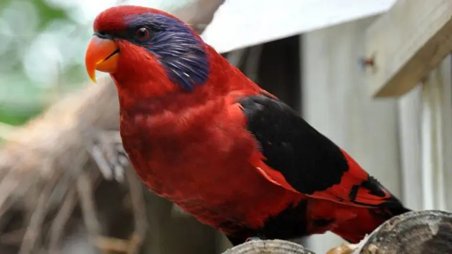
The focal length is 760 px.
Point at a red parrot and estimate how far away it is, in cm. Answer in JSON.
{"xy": [226, 137], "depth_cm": 48.3}
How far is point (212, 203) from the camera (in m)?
0.492
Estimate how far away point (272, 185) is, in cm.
49.8
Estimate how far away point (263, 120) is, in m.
0.503
